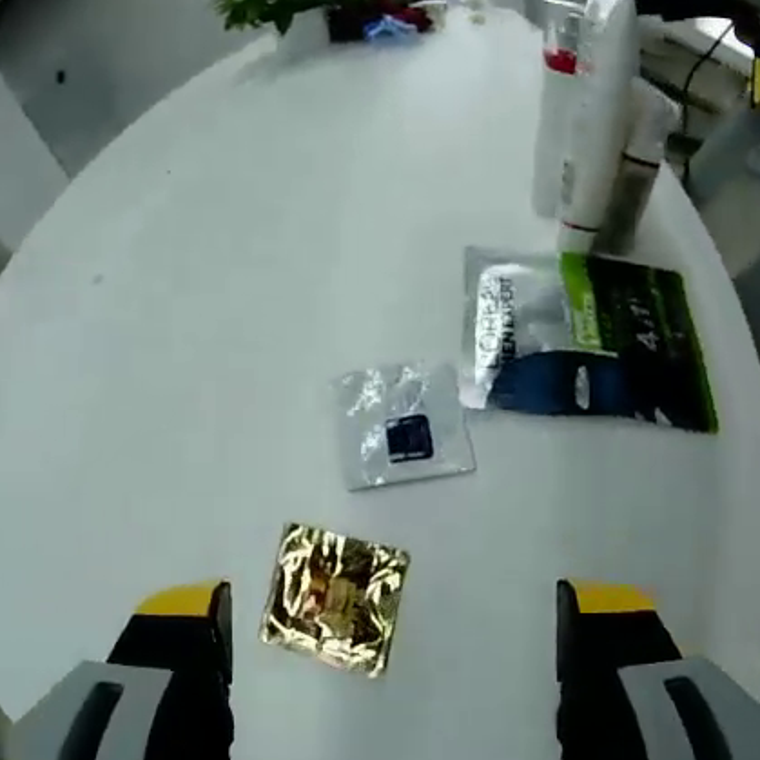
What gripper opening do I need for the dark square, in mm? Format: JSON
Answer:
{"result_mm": 21}
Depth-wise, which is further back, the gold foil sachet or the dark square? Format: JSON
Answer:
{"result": "dark square"}
